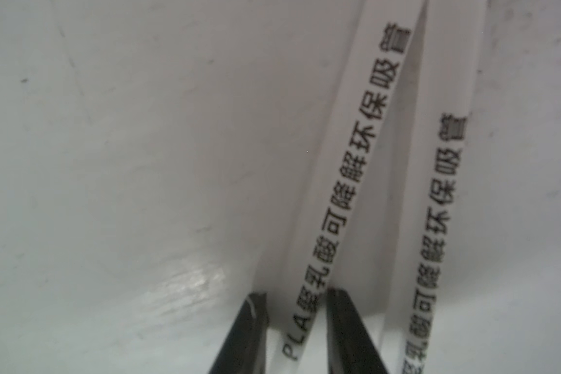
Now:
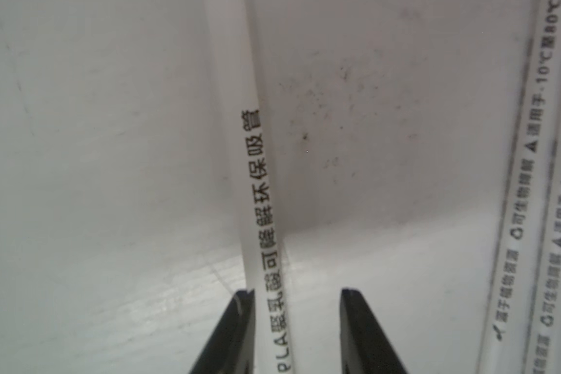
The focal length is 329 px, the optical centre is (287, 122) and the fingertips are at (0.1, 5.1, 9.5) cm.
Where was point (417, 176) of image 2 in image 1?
out of view
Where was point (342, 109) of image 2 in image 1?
[482, 46]
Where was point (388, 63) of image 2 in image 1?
out of view
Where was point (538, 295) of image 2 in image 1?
out of view
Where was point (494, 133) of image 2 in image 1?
out of view
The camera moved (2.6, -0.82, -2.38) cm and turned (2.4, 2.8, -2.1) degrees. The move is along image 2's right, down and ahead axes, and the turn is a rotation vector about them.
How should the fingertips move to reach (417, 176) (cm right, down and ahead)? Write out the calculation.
Same point in image 1: out of view, so can't triangulate
Depth by eye ~ 11.2 cm
Right of the camera = (x - centre x) * depth / focal length = (417 - 287) * 11.2 / 329 = 4.4 cm
Down from the camera = (y - centre y) * depth / focal length = (176 - 122) * 11.2 / 329 = 1.8 cm
Offset = (right, down, depth) - fingertips = (4.4, 1.8, 11.2) - (0.1, 5.1, 9.5) = (4.3, -3.3, 1.7) cm
If I closed now, would that point be between the fingertips? no
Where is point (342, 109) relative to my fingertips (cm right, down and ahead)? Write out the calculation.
Same point in image 1: (482, 46)
Lens distortion: small
Corrected for the turn = (482, 46) rotated by (-2.4, -2.8, 2.1) degrees = (462, 69)
Shift in x = 462 - 342 = 120 px
Pixels from centre = 462 - 287 = 175 px
Depth = (focal length * move right - pixels from centre * move ahead) / shift = (329 * 2.6 - 175 * (-2.38)) / 120 = (855.4 - (-416.5)) / 120 = 1271.9 / 120 = 10.6 cm
Right of the camera = (x - centre x) * depth / focal length = (342 - 287) * 10.6 / 329 = 1.8 cm
Down from the camera = (y - centre y) * depth / focal length = (109 - 122) * 10.6 / 329 = -0.4 cm
Offset = (right, down, depth) - fingertips = (1.8, -0.4, 10.6) - (0.1, 5.1, 9.5) = (1.7, -5.5, 1.1) cm
If I closed now, would that point be between the fingertips? no
